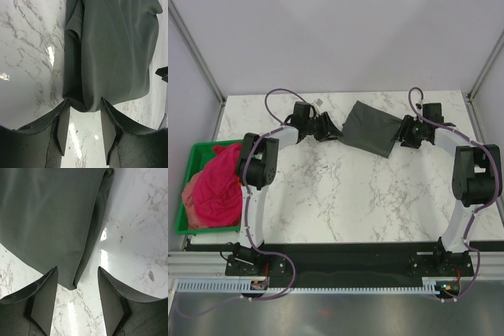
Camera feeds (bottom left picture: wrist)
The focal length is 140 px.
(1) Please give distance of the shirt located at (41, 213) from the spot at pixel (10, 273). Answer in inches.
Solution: 8 in
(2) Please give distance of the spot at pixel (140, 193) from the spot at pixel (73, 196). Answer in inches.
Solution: 3 in
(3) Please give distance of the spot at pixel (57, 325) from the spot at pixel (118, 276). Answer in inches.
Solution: 7 in
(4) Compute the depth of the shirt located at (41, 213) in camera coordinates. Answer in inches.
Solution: 7 in
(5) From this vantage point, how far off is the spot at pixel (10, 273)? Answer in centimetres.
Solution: 32 cm
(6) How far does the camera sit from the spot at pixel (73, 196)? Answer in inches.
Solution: 6 in
